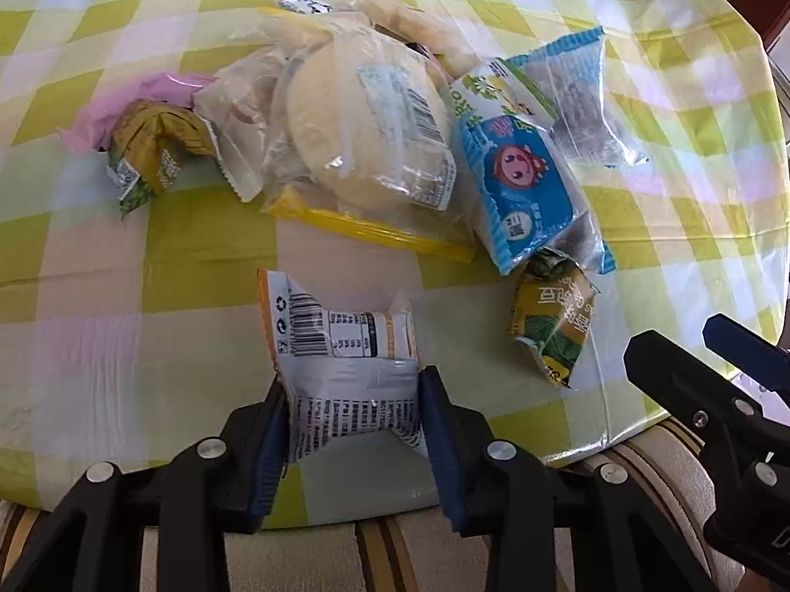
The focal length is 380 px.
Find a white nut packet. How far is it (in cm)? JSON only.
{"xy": [348, 368], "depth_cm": 10.7}
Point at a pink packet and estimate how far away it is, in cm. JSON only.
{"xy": [90, 131], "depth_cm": 12.1}
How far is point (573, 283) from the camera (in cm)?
13.3
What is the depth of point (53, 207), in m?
0.14
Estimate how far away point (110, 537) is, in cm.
4.8
